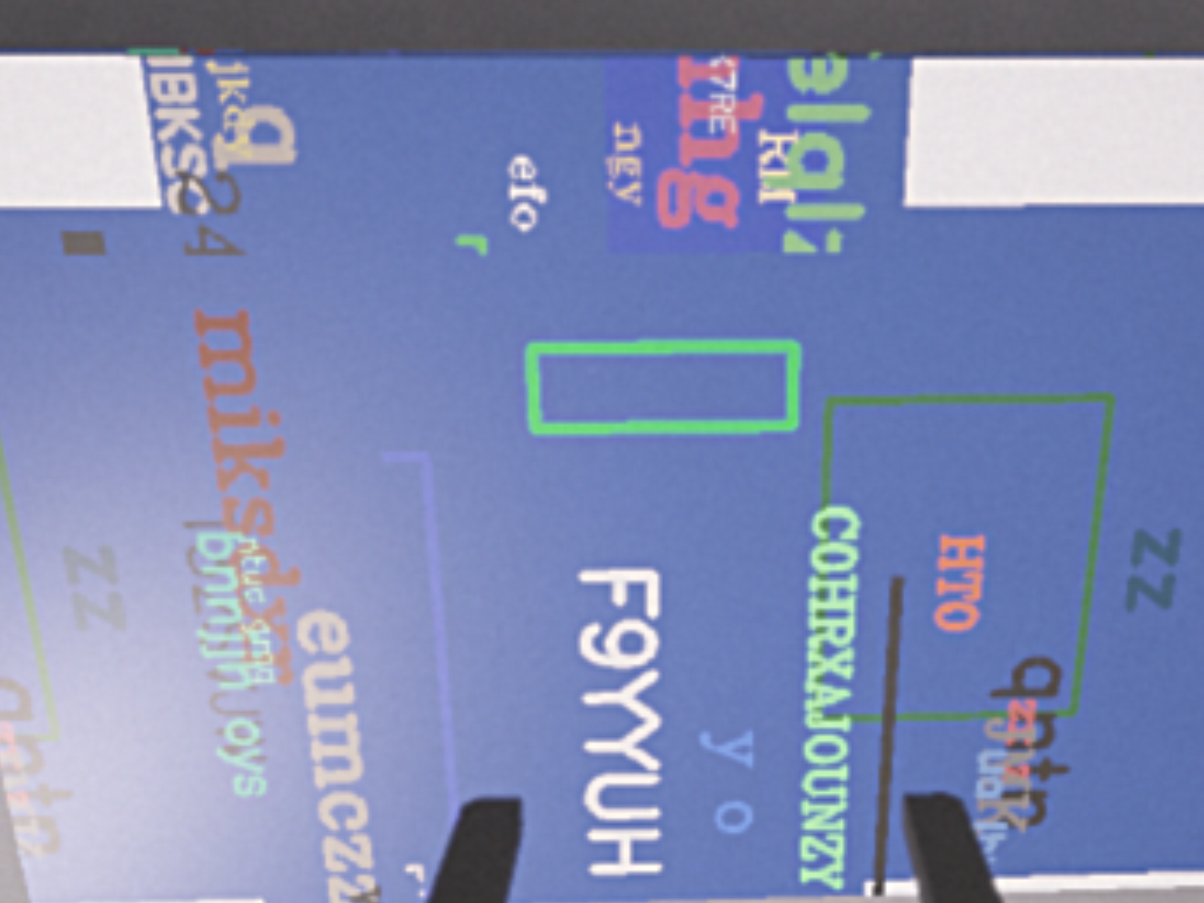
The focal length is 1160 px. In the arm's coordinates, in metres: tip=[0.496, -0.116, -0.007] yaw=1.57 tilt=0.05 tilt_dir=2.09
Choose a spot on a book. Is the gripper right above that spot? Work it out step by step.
Book: pixel (603, 453)
Where the gripper would land: (684, 480)
Gap right in the picture ≈ -0.013 m
Gap up in the picture ≈ 0.005 m
Picture right, in the arm's axes = (cos(yaw), sin(yaw)) = (cos(1.57), sin(1.57)) = (0.001, 1.000)
Picture up, in the arm's axes = (-sin(yaw), cos(yaw)) = (-1.000, 0.001)
Move = gap right · picture right + gap up · picture up = -0.013 · (0.001, 1.000) + 0.005 · (-1.000, 0.001) = (-0.005, -0.013) m
New position = tip + move = (0.496, -0.116) + (-0.005, -0.013) = (0.491, -0.129) m
Length of the move = √((-0.005)² + (-0.013)²) = 0.014 m
Lined up (within 0.02 m)? 0.014 < 0.02, so yes
